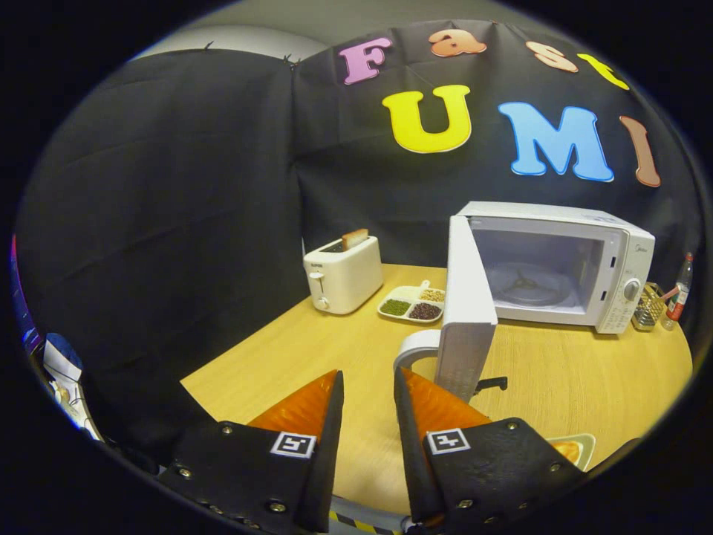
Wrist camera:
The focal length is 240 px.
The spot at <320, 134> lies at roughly 32.3 in from the camera.
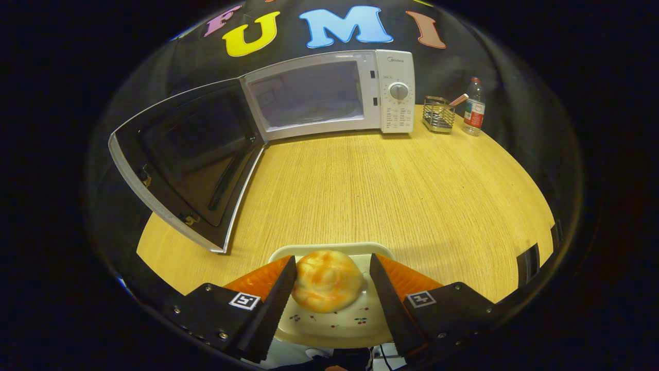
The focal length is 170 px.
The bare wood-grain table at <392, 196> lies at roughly 9.8 in from the camera.
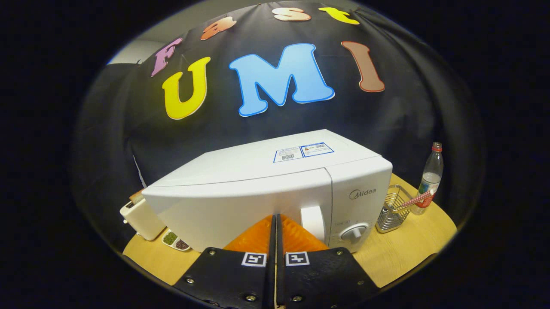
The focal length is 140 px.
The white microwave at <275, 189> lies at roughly 4.7 in from the camera.
